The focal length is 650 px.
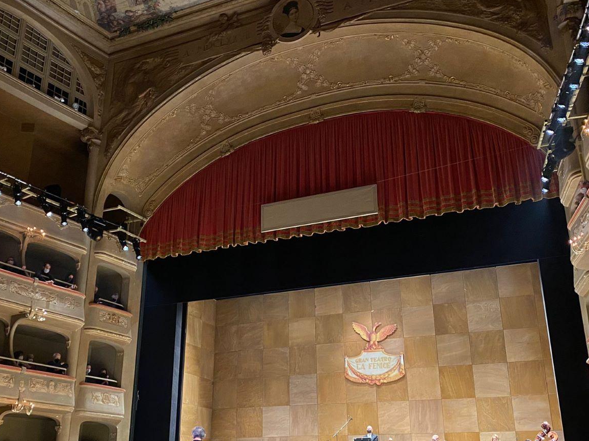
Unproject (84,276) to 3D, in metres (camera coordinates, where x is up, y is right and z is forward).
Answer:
(-1.43, -5.38, 16.22)

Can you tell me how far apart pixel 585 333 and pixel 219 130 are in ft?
35.1

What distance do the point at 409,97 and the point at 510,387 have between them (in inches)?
323

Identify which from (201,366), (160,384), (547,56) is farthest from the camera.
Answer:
(201,366)

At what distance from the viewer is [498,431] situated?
17264mm

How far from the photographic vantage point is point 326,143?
16.9 meters

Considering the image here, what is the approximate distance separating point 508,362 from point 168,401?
30.4 feet

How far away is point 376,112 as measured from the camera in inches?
657

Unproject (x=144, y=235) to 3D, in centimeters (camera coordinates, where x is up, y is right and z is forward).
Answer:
(-44, -430, 1838)

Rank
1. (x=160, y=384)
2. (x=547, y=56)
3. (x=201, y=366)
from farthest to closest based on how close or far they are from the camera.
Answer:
(x=201, y=366)
(x=160, y=384)
(x=547, y=56)

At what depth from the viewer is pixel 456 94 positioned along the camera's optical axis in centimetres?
1605

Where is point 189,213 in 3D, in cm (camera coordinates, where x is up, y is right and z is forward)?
(18, -292, 1782)

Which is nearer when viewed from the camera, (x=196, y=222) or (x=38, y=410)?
(x=38, y=410)

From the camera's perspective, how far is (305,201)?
15919 millimetres

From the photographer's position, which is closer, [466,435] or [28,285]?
[28,285]

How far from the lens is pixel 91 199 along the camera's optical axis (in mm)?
17009

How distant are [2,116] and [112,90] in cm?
299

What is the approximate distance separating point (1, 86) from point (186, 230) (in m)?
5.81

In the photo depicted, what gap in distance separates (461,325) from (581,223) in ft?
29.5

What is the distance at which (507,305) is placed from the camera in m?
18.4

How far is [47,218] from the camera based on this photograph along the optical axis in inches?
620

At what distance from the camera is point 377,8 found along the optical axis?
49.7 ft
